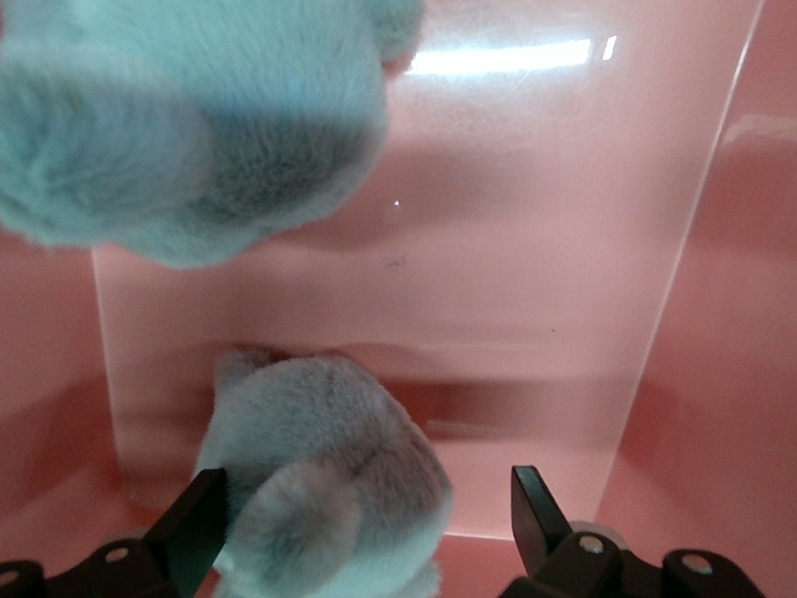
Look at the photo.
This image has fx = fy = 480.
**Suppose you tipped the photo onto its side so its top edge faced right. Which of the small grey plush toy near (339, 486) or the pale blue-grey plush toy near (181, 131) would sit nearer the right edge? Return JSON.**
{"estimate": "the pale blue-grey plush toy"}

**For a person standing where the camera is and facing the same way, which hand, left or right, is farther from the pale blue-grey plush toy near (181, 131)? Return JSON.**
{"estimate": "right"}

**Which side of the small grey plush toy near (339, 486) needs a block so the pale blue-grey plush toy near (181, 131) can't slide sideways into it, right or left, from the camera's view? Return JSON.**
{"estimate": "left"}

